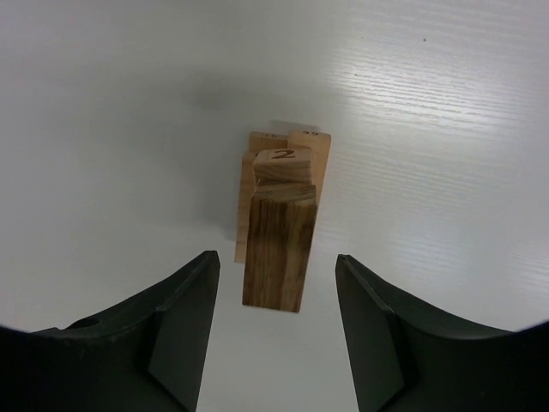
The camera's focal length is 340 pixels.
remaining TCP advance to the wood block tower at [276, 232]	1.2 cm
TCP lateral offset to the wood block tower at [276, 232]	0.1 cm to the right
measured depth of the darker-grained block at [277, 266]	15.9 cm
